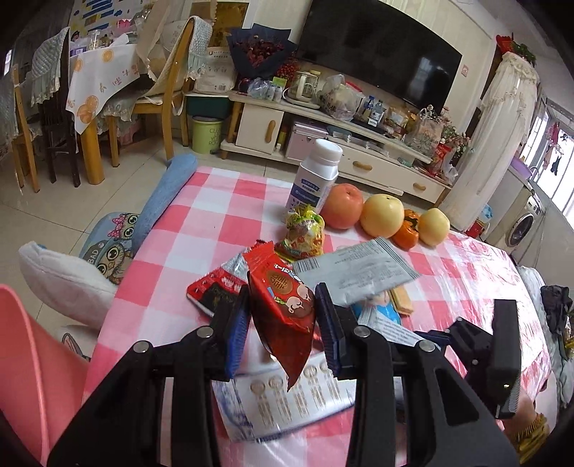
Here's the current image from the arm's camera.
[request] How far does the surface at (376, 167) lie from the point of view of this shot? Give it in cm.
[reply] Around 136.8 cm.
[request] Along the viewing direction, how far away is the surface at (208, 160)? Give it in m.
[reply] 1.316 m, roughly.
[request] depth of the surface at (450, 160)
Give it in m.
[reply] 1.402 m, roughly.
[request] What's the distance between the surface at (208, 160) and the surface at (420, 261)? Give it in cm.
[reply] Straight line: 132.3 cm.
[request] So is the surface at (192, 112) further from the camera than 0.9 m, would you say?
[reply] Yes.
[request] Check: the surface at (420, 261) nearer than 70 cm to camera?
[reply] Yes.
